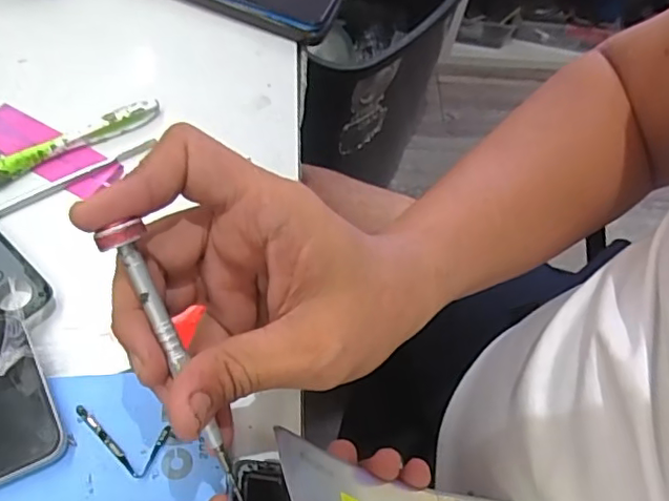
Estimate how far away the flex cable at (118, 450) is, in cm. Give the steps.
Endpoints: (76, 412), (171, 435)
Actual size ≈ 4.5 cm
Size in the image = √((171 - 76)² + (435 - 412)²) = 98 px
Focal length ≈ 600 px
Distance = focal length × actual size / size in the image = 600 × 4.5 / 98 = 27.6 cm
